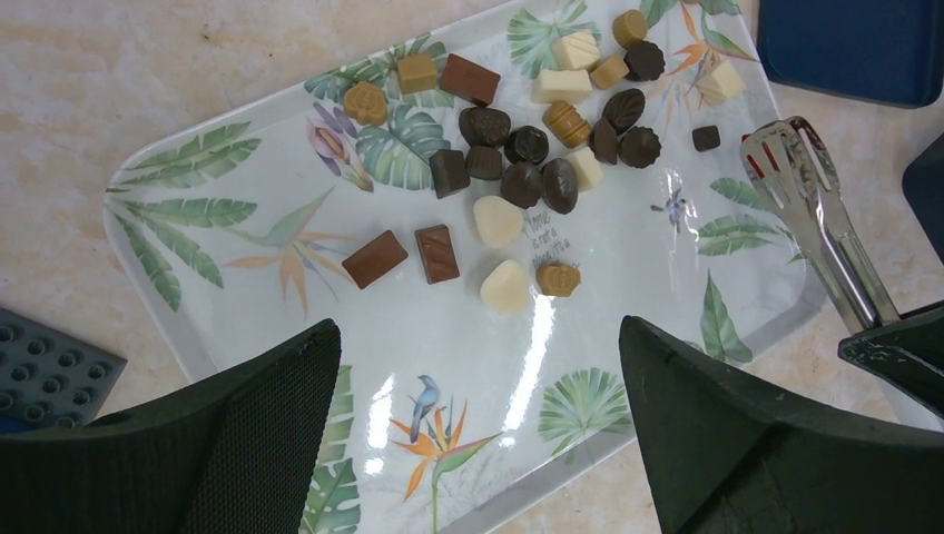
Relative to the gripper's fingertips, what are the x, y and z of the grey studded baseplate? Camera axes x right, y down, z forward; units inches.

(-9.2, 1.6, 4.6)

